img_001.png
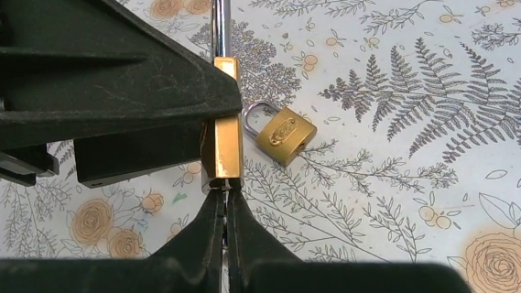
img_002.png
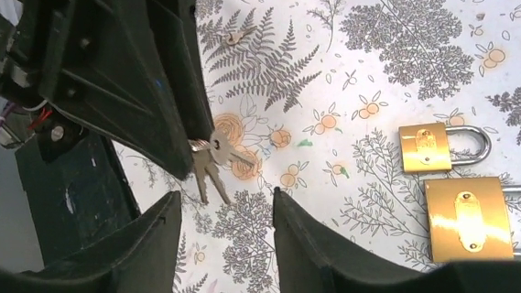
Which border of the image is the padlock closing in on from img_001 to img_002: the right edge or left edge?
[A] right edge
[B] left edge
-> [A] right edge
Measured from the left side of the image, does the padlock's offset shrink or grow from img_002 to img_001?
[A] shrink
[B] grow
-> [A] shrink
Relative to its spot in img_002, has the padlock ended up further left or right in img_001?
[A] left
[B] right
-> [A] left
